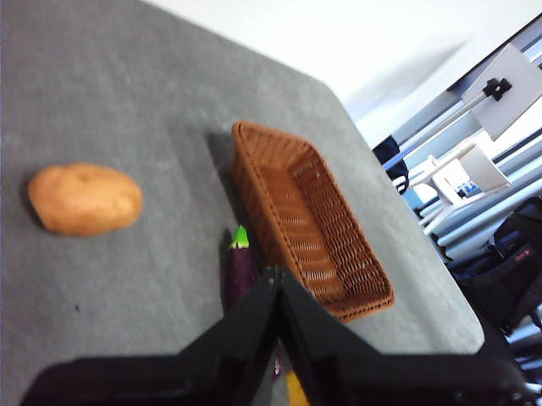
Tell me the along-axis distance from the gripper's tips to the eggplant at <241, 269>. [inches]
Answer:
9.7in.
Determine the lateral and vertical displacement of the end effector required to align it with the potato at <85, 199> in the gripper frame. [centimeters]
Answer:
The gripper should go 15.1cm left and 3.2cm down.
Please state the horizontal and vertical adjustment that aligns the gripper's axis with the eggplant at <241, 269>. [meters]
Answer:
Move the gripper 0.038m left and 0.139m down.
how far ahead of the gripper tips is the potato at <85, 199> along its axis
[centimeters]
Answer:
Still 17.2cm.
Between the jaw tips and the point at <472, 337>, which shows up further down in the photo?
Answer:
The point at <472, 337> is further down in the photo.
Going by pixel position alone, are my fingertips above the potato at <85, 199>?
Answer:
No.
